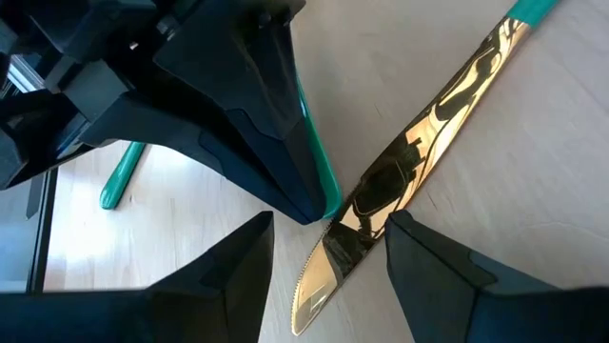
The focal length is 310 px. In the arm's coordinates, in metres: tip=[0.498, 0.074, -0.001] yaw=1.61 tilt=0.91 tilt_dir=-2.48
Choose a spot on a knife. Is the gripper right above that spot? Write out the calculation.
Knife: at (360, 228)
Spot straight below the gripper: (354, 229)
Error right in the picture: about 0.003 m
Error up in the picture: about 0.000 m
Picture right, in the arm's axes = (cos(yaw), sin(yaw)) = (cos(1.61), sin(1.61)) = (-0.039, 0.999)
Picture up, in the arm's axes = (-sin(yaw), cos(yaw)) = (-0.999, -0.039)
Move = error right * picture right + error up * picture up = 0.003 * (-0.039, 0.999) + 0.000 * (-0.999, -0.039) = (0.000, 0.003) m
Goal = tip + move = (0.498, 0.074) + (0.000, 0.003) = (0.498, 0.077) m
Length of the move = sqrt(0.000^2 + 0.003^2) = 0.003 m
Lined up (within 0.02 m)? 0.003 < 0.02, so yes
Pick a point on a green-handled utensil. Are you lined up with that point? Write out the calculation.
Green-handled utensil: at (119, 179)
Spot straight below the gripper: (354, 229)
Error right in the picture: about -0.164 m
Error up in the picture: about 0.044 m
Picture right, in the arm's axes = (cos(yaw), sin(yaw)) = (cos(1.61), sin(1.61)) = (-0.039, 0.999)
Picture up, in the arm's axes = (-sin(yaw), cos(yaw)) = (-0.999, -0.039)
Move = error right * picture right + error up * picture up = -0.164 * (-0.039, 0.999) + 0.044 * (-0.999, -0.039) = (-0.038, -0.166) m
Goal = tip + move = (0.498, 0.074) + (-0.038, -0.166) = (0.460, -0.092) m
Length of the move = sqrt((-0.038)^2 + (-0.166)^2) = 0.170 m
Lined up (within 0.02 m)? 0.170 >= 0.02, so no
